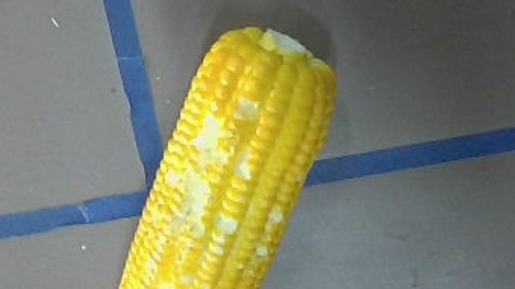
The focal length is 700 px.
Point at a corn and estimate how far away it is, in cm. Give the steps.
Pixel: (246, 142)
Edge pixels: (150, 192), (277, 241)
Size in pixels = √((277 - 150)² + (241 - 192)²) = 136 px
Physical size ≈ 4.8 cm
Depth = focal length · physical size / size in pixels = 700 · 4.8 / 136 = 24.7 cm
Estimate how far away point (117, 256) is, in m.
0.290
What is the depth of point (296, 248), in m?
0.293
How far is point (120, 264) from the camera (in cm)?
29.1
